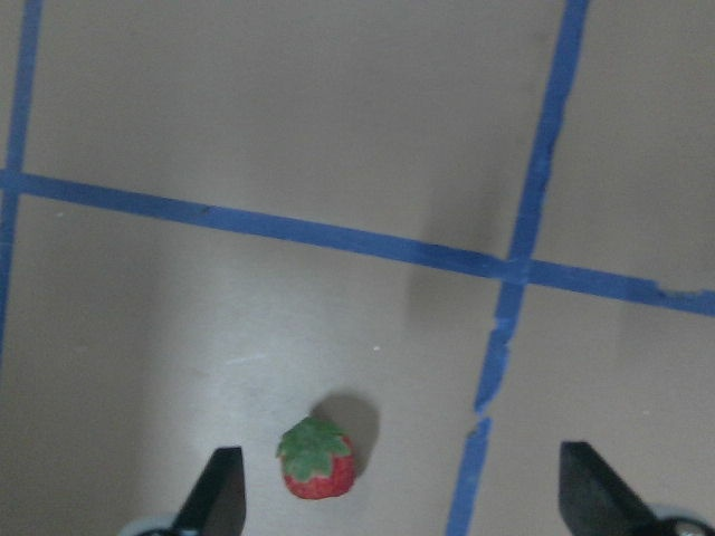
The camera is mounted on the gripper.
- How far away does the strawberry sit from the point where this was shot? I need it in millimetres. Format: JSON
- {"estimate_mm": 206}
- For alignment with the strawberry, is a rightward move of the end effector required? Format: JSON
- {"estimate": false}
